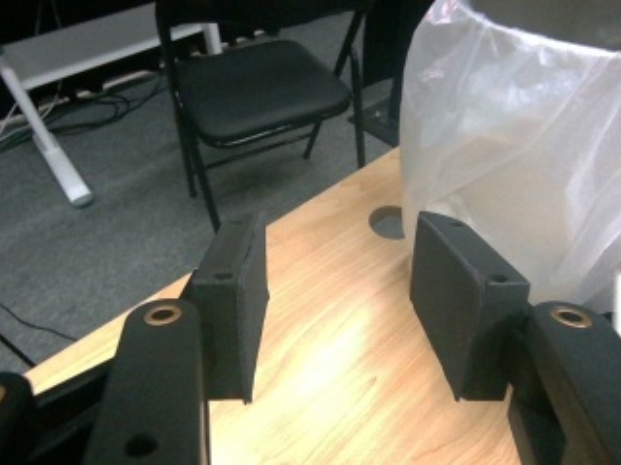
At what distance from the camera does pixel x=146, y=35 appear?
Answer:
Around 60.1 in
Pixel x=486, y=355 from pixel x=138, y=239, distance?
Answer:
Around 50.1 in
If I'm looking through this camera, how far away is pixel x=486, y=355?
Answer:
Around 3.1 in
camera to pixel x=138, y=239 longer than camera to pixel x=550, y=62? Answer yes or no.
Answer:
Yes
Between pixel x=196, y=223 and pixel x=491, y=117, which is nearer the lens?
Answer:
Pixel x=491, y=117
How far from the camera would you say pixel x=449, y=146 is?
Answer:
Around 9.0 in
